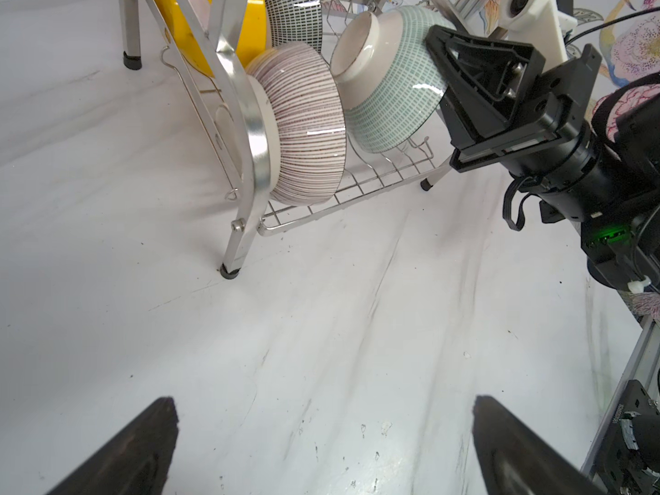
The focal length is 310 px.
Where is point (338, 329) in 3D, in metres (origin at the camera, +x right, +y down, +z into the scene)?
(0.007, 0.075, 0.302)

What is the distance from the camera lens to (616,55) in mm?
564

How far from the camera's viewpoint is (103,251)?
9.28 inches

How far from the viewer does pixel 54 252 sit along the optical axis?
0.725 feet

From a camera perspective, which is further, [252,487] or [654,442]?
[654,442]

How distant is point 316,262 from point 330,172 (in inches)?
4.99

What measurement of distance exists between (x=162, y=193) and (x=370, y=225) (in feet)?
0.738

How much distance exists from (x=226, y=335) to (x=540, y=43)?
334 millimetres

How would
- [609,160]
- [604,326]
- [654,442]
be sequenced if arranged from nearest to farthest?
1. [609,160]
2. [654,442]
3. [604,326]

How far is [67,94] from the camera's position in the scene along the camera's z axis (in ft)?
0.879

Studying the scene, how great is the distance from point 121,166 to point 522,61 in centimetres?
32.9

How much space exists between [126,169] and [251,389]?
208 mm

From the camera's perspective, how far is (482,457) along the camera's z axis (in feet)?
0.304

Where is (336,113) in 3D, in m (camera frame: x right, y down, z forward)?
(0.004, -0.080, 0.195)

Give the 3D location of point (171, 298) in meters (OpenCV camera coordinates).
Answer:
(-0.128, 0.038, 0.245)

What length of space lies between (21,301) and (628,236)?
1.453 ft

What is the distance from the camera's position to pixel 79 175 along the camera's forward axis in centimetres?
24.8

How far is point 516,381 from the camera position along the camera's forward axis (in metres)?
0.386

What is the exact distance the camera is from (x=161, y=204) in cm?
27.0

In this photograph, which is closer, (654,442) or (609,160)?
(609,160)

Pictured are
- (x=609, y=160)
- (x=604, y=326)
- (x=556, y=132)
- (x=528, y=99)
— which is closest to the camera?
(x=556, y=132)

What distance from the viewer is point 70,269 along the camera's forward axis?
0.222m

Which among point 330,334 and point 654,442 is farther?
point 654,442
